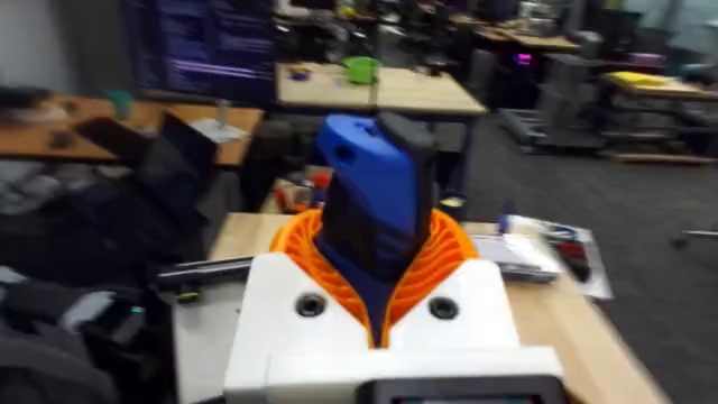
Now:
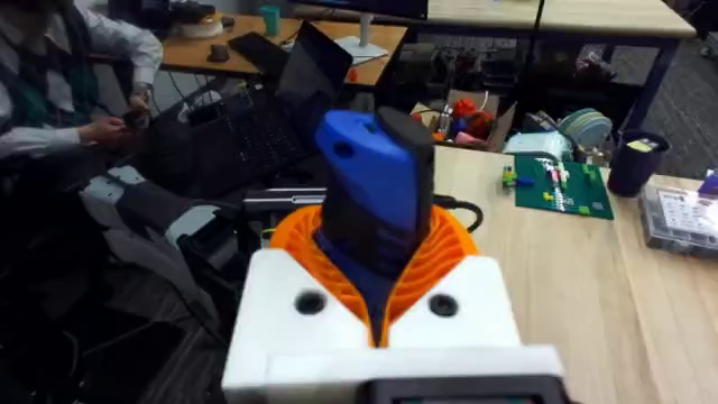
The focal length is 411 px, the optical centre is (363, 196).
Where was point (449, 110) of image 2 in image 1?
[308, 183]
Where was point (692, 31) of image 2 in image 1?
[481, 111]
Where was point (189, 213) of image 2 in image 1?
[81, 301]
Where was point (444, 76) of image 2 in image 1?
[300, 150]
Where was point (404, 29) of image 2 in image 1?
[258, 112]
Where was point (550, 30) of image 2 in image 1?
[384, 111]
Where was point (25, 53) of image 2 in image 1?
out of view
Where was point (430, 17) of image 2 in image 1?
[280, 100]
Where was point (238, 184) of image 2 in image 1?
[108, 273]
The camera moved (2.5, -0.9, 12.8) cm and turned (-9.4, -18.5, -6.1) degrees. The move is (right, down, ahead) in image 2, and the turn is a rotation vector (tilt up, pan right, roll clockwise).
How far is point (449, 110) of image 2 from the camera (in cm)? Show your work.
Match in image 1: (308, 183)
Lens distortion: small
Corrected for the turn = (308, 183) rotated by (9.4, 18.5, 6.1) degrees = (448, 115)
Parallax in y = 115 - 110 = 5 px, too small to triangulate
Depth ~ 120.1 cm
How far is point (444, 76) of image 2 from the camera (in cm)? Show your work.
Match in image 1: (300, 150)
Lens distortion: small
Corrected for the turn = (300, 150) rotated by (9.4, 18.5, 6.1) degrees = (443, 79)
Parallax in y = 79 - 76 = 3 px, too small to triangulate
Depth ~ 297.3 cm
